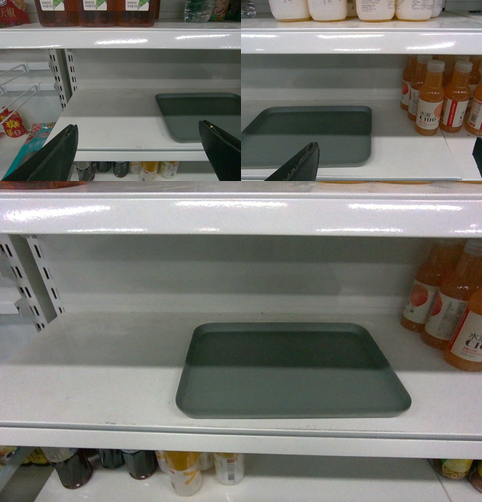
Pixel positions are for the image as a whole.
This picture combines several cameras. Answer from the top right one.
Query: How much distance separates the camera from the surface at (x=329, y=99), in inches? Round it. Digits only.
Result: 28
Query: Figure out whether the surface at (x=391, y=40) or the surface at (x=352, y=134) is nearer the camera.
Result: surface at (x=391, y=40)
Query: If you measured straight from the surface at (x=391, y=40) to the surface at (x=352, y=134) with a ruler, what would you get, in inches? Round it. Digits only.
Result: 13
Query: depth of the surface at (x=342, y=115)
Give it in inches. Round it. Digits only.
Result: 24
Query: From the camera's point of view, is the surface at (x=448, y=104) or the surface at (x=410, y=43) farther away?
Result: surface at (x=448, y=104)
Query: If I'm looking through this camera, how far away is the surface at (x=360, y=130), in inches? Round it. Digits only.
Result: 21
